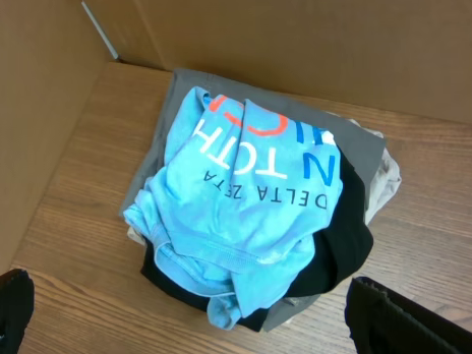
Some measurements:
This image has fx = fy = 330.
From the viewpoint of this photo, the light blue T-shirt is 0.330 metres away.
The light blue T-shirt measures 0.175 metres across.
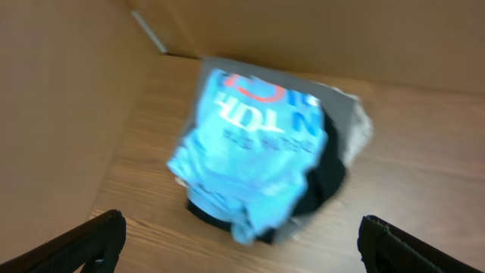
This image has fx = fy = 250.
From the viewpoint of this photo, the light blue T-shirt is 0.337 metres away.
